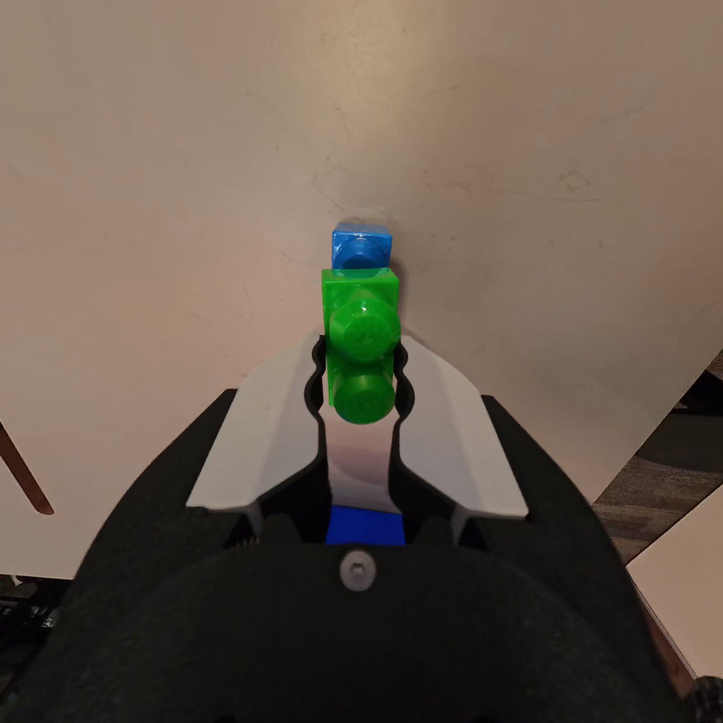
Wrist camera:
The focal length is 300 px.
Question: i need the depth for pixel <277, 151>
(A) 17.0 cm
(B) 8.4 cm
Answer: A

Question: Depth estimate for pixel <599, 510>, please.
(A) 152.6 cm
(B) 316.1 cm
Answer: A

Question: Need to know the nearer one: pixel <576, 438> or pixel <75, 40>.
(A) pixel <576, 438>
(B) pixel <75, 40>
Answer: B

